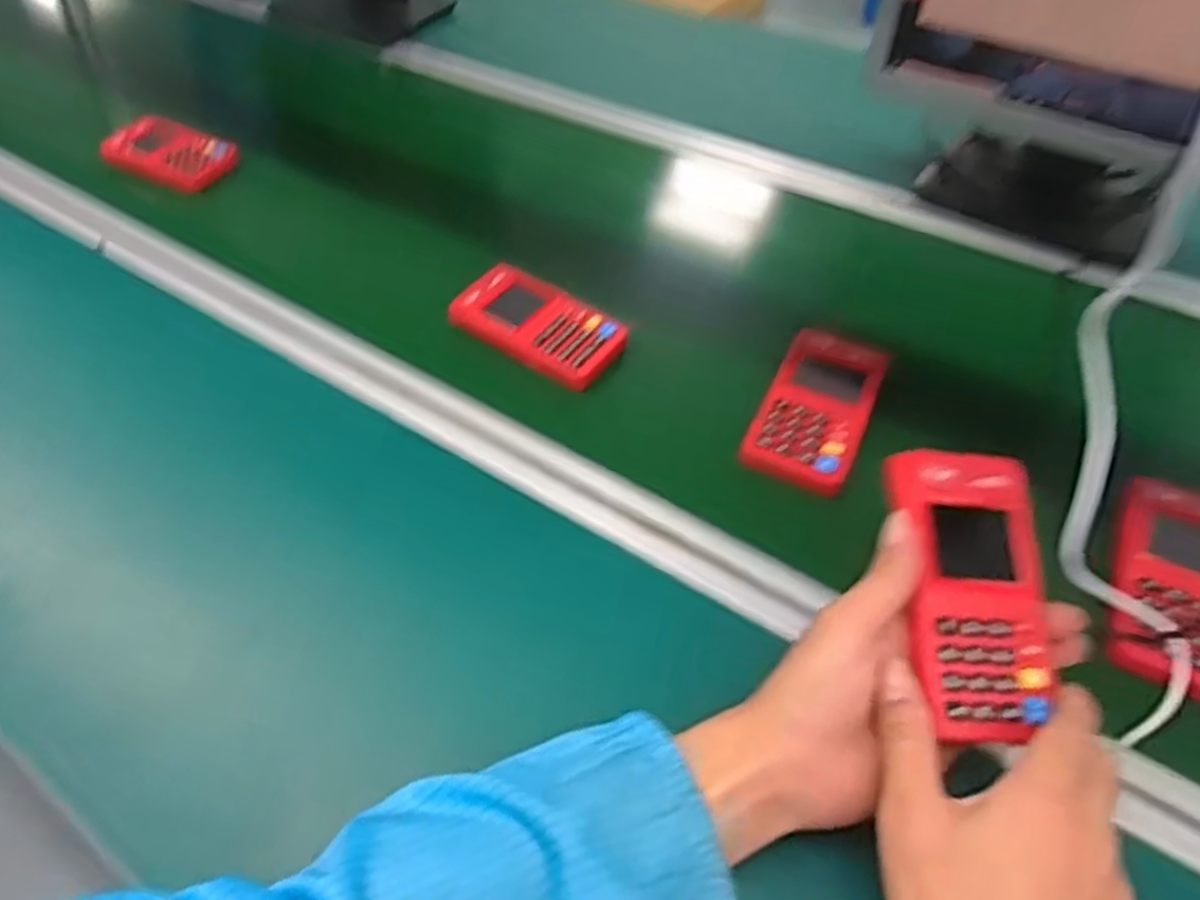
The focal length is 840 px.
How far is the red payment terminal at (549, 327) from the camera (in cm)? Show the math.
Opposite edges: (467, 287), (611, 364)
Real size ≈ 13.3 cm
Size in pixels = sqrt((611 - 467)^2 + (364 - 287)^2) = 163 px
Distance from the camera = focal length * real size / size in pixels = 840 * 13.3 / 163 = 68.5 cm
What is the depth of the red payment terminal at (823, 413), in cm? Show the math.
Opposite edges: (840, 336), (783, 481)
Real size ≈ 11.4 cm
Size in pixels = sqrt((840 - 783)^2 + (481 - 336)^2) = 156 px
Distance from the camera = focal length * real size / size in pixels = 840 * 11.4 / 156 = 61.4 cm
